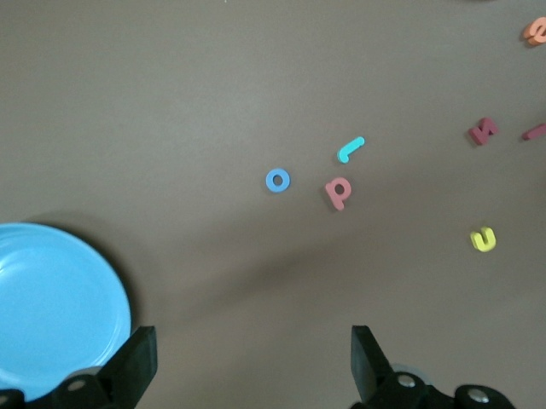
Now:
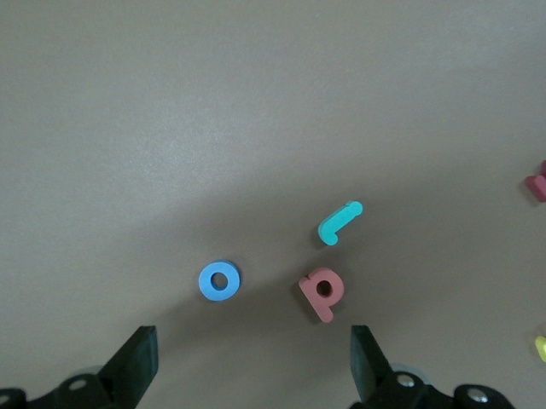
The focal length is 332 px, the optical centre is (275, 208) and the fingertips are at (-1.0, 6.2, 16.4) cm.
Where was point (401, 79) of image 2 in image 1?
[392, 63]
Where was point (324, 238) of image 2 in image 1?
[340, 158]
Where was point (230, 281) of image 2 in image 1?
[284, 180]
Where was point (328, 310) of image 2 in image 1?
[341, 202]
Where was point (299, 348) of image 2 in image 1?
[322, 226]
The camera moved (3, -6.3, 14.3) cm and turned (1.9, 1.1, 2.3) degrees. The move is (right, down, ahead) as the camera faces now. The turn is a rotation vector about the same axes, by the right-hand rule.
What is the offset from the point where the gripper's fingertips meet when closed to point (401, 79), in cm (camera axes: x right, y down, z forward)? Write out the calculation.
Match in image 1: (392, 63)
Lens distortion: small
Without the rotation = (392, 63) rotated by (-1.9, -1.1, -2.3) degrees = (378, 72)
Parallax in x = 378 - 401 = -23 px
Pixels from centre = 378 - 275 = 103 px
Depth = (focal length * move right - pixels from centre * move ahead) / parallax = (332 * 3 - 103 * 14.3) / (-23) = (996 - 1472.9) / (-23) = -476.9 / (-23) = 20.7 cm
Right of the camera = (x - centre x) * depth / focal length = (401 - 275) * 20.7 / 332 = 7.9 cm
Down from the camera = (y - centre y) * depth / focal length = (79 - 208) * 20.7 / 332 = -8.0 cm
Offset = (right, down, depth) - fingertips = (7.9, -8.0, 20.7) - (-1.0, 6.2, 16.4) = (8.9, -14.2, 4.3) cm
Between the fingers? no
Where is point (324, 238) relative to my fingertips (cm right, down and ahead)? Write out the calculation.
Match in image 1: (340, 158)
Lens distortion: small
Without the rotation = (340, 158) rotated by (-1.9, -1.1, -2.3) degrees = (331, 167)
Parallax in y = 167 - 238 = -71 px
Pixels from centre = 167 - 208 = -41 px
Depth = (focal length * move down - pixels from centre * move ahead) / parallax = (332 * (-6.3) - (-41) * 14.3) / (-71) = (-2091.6 - (-586.3)) / (-71) = -1505.3 / (-71) = 21.2 cm
Right of the camera = (x - centre x) * depth / focal length = (324 - 275) * 21.2 / 332 = 3.1 cm
Down from the camera = (y - centre y) * depth / focal length = (238 - 208) * 21.2 / 332 = 1.9 cm
Offset = (right, down, depth) - fingertips = (3.1, 1.9, 21.2) - (-1.0, 6.2, 16.4) = (4.1, -4.3, 4.8) cm
Between the fingers? no
